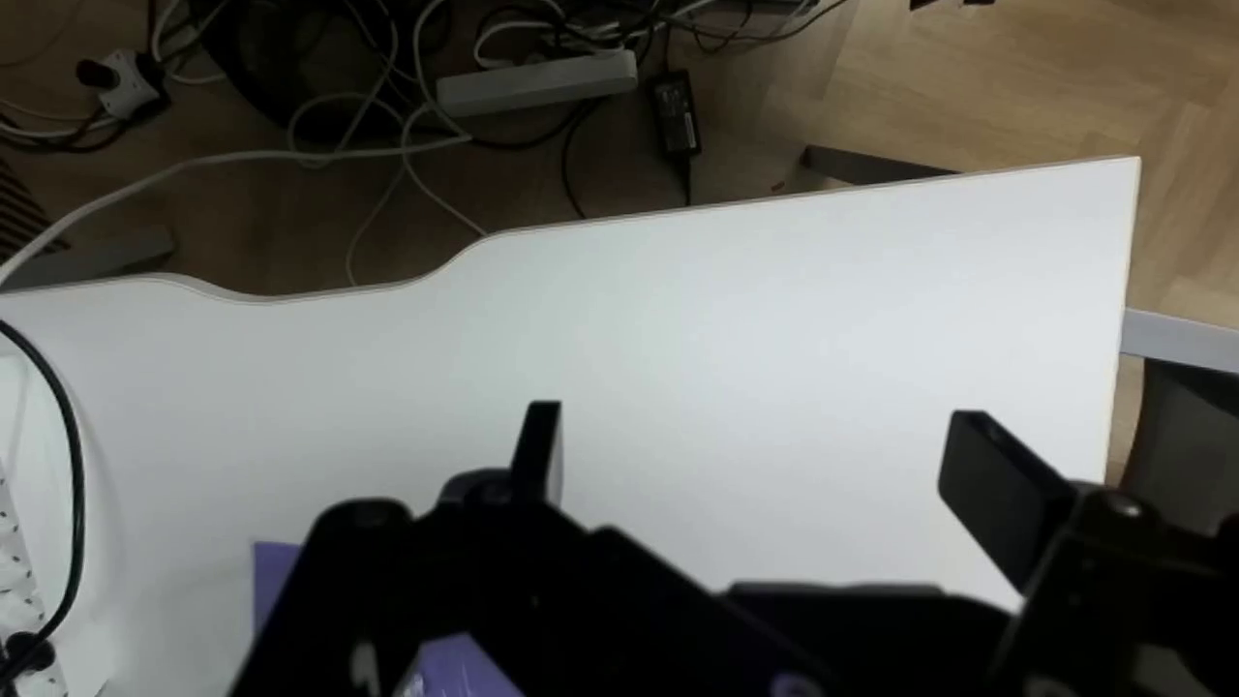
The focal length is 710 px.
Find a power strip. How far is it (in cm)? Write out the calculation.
Pixel: (578, 78)
Edge pixels: (438, 99), (637, 69)
Apparent size = √((637 − 438)² + (99 − 69)²) = 201 px
Actual size ≈ 36.0 cm
Depth = focal length × actual size / apparent size = 710 × 36.0 / 201 = 127.2 cm
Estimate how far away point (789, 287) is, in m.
0.54
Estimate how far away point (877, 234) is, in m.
0.53
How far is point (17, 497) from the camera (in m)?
0.56
